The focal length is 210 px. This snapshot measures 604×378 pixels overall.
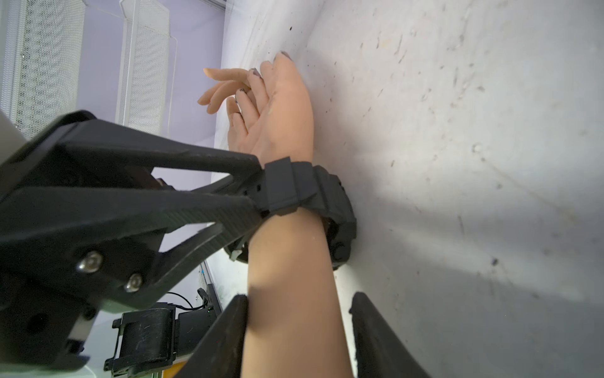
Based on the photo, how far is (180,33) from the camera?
2.005 ft

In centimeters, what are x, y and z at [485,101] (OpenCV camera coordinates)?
(6.5, -2.7, 7.4)

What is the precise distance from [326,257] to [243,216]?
42 millimetres

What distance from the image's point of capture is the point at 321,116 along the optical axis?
0.517ft

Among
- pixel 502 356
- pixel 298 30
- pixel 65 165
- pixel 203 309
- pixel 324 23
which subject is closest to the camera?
pixel 502 356

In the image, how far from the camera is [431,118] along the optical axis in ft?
0.291

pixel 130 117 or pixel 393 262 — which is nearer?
pixel 393 262

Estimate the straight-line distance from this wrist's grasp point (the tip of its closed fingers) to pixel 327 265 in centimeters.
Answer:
2.1

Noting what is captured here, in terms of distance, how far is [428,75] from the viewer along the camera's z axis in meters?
0.091

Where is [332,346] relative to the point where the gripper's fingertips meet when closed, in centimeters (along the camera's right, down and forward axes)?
(1.2, 0.5, -1.8)

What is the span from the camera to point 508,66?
0.227 ft

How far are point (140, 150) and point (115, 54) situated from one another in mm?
651

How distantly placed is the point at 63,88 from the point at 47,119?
0.231 ft

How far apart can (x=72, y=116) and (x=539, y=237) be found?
0.215 meters

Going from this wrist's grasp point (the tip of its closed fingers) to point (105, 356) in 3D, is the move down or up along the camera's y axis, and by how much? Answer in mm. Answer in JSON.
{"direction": "down", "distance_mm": 178}

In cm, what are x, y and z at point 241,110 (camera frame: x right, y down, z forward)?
(-6.2, -7.7, 23.4)

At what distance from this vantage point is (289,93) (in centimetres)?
14.4

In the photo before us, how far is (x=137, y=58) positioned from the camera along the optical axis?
1.491 ft

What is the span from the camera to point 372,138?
115 millimetres

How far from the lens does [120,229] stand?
0.082 metres

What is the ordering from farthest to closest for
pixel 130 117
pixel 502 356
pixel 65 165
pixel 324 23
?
pixel 130 117 → pixel 324 23 → pixel 65 165 → pixel 502 356

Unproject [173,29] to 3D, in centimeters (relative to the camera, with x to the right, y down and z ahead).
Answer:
(-35.6, -41.5, 60.2)

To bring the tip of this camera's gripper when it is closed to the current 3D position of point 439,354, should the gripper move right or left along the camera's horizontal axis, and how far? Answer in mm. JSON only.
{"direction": "right", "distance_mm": 54}

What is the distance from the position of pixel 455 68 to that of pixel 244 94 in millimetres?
200

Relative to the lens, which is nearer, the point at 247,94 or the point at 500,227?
the point at 500,227

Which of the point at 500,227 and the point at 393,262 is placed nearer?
the point at 500,227
